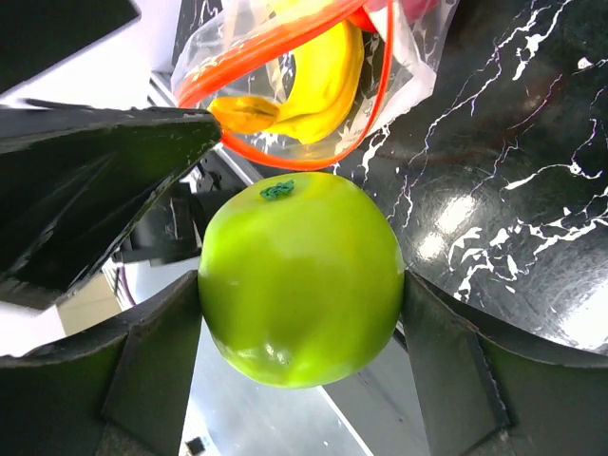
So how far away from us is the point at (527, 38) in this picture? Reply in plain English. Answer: The distance between the lens and the point at (527, 38) is 22.3 centimeters.
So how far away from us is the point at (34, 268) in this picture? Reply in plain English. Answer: The distance between the lens and the point at (34, 268) is 11.4 centimeters.
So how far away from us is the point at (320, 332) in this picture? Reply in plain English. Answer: The distance between the lens and the point at (320, 332) is 11.3 centimeters.
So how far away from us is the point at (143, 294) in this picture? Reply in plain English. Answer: The distance between the lens and the point at (143, 294) is 77.0 centimeters.
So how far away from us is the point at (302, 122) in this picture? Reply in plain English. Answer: The distance between the lens and the point at (302, 122) is 28.9 centimeters.
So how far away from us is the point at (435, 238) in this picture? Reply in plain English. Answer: The distance between the lens and the point at (435, 238) is 28.6 centimeters.
